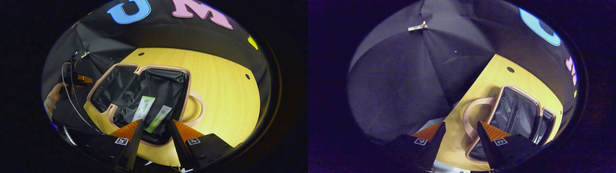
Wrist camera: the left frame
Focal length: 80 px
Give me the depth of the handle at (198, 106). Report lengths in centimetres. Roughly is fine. 25 cm
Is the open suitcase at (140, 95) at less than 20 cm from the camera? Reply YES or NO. NO
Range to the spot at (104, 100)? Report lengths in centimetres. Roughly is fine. 31 cm
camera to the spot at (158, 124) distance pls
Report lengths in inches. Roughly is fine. 9 in
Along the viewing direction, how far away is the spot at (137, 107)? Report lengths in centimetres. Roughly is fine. 28 cm
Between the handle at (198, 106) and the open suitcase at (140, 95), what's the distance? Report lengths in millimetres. 241 mm
